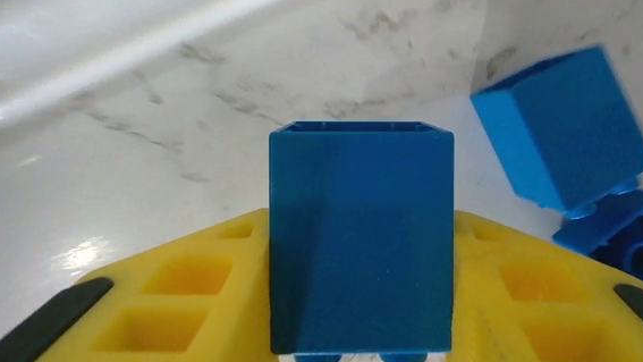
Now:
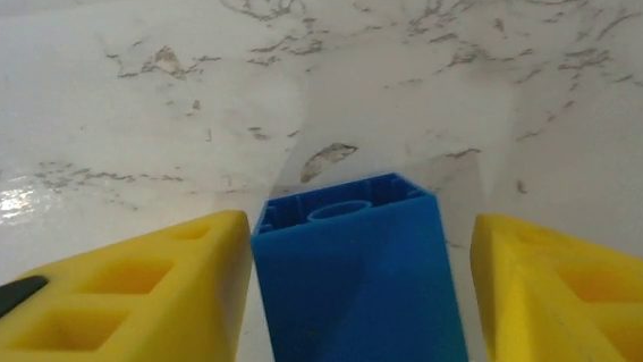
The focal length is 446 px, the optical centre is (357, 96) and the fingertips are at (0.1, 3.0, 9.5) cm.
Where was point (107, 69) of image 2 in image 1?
[349, 37]
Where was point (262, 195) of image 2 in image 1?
[465, 93]
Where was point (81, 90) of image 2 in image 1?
[337, 53]
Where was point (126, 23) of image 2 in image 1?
[352, 4]
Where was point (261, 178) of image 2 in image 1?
[461, 82]
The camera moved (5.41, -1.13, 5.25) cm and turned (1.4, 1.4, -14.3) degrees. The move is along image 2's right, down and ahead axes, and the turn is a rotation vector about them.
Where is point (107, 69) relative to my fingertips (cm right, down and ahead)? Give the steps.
Same point in image 1: (349, 37)
Lens distortion: small
Without the rotation = (349, 37) rotated by (-1.4, -1.4, 14.3) degrees = (352, 46)
Parallax in x = 352 - 107 = 245 px
Pixels from centre = 352 - 357 = -5 px
Depth = (focal length * move right - pixels from centre * move ahead) / parallax = (446 * 5.41 - (-5) * 5.25) / 245 = (2412.86 - (-26.25)) / 245 = 2439.11 / 245 = 10.0 cm
Right of the camera = (x - centre x) * depth / focal length = (107 - 357) * 10.0 / 446 = -5.6 cm
Down from the camera = (y - centre y) * depth / focal length = (69 - 96) * 10.0 / 446 = -0.6 cm
Offset = (right, down, depth) - fingertips = (-5.6, -0.6, 10.0) - (0.1, 3.0, 9.5) = (-5.7, -3.6, 0.5) cm
Would the fingertips close on that exact spot? no
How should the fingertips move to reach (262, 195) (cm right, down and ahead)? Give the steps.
Same point in image 1: (465, 93)
Lens distortion: small
Without the rotation = (465, 93) rotated by (-1.4, -1.4, 14.3) degrees = (450, 129)
Parallax in x = 450 - 262 = 188 px
Pixels from centre = 450 - 357 = 93 px
Depth = (focal length * move right - pixels from centre * move ahead) / parallax = (446 * 5.41 - 93 * 5.25) / 188 = (2412.86 - 488.25) / 188 = 1924.61 / 188 = 10.2 cm
Right of the camera = (x - centre x) * depth / focal length = (262 - 357) * 10.2 / 446 = -2.2 cm
Down from the camera = (y - centre y) * depth / focal length = (195 - 96) * 10.2 / 446 = 2.3 cm
Offset = (right, down, depth) - fingertips = (-2.2, 2.3, 10.2) - (0.1, 3.0, 9.5) = (-2.3, -0.7, 0.7) cm
Would the fingertips close on that exact spot? maybe
